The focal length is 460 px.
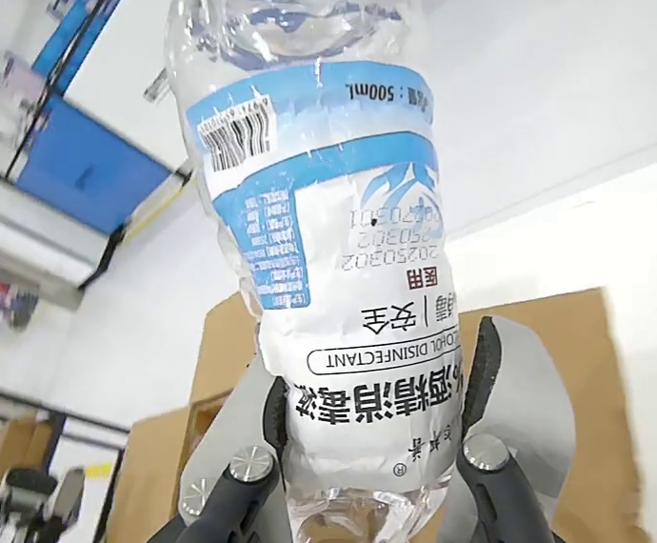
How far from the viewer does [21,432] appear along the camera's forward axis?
135.7 centimetres

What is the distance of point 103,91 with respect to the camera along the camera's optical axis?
11.922 feet

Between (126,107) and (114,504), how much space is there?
3732mm

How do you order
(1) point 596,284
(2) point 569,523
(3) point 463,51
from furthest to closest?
(3) point 463,51 → (1) point 596,284 → (2) point 569,523

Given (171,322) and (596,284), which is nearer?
(596,284)

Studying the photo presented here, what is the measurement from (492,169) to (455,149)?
0.238 meters

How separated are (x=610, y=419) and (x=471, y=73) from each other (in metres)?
1.909

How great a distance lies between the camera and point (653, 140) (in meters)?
1.140

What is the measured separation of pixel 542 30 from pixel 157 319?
2681mm

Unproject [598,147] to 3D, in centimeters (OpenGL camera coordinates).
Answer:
(75.2, 35.6, -125.7)

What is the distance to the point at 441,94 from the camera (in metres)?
1.964

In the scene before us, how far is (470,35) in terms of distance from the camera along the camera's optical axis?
201.9 centimetres

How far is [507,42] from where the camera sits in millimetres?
1807

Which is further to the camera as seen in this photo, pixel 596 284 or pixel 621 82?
pixel 621 82

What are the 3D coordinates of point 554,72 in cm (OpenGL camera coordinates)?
(74.4, 66.7, -153.4)

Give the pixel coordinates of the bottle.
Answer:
(292, 20)

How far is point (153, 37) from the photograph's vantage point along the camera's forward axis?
3.230 m

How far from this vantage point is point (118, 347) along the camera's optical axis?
341.5 cm

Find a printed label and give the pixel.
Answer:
(327, 256)
